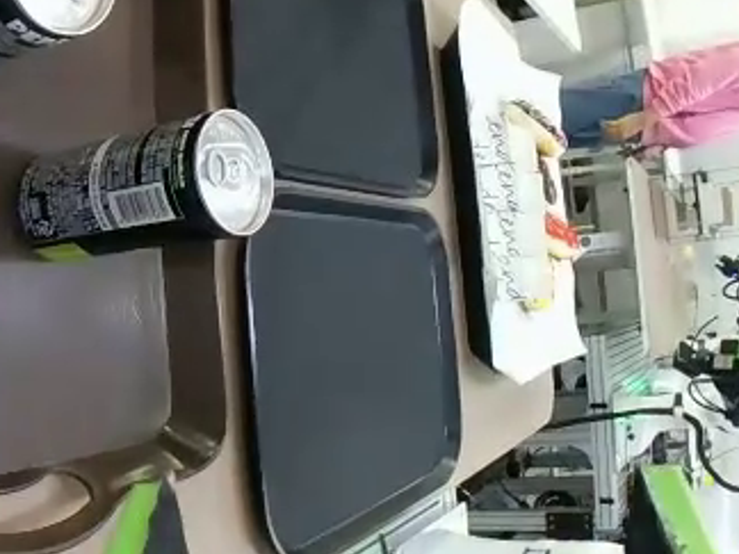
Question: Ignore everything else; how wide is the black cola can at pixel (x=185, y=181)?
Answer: About 4.5 centimetres

